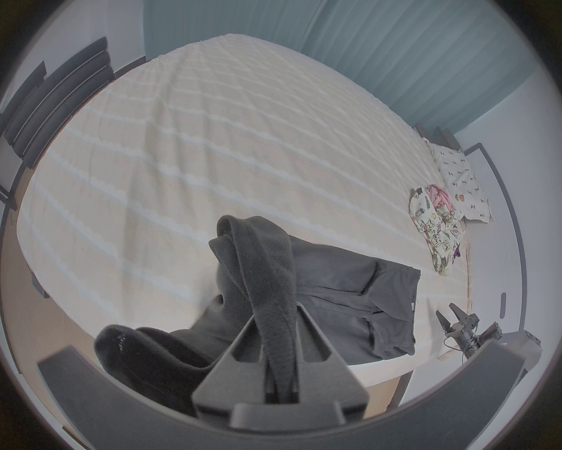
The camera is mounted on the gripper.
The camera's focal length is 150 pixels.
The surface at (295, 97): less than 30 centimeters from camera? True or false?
false

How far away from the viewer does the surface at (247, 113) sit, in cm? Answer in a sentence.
The camera is 28.8 centimeters from the surface at (247, 113).

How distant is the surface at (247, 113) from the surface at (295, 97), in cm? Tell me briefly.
Roughly 19.9 centimeters in a straight line.

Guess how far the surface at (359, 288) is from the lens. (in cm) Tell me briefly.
19.0 centimeters from the camera.

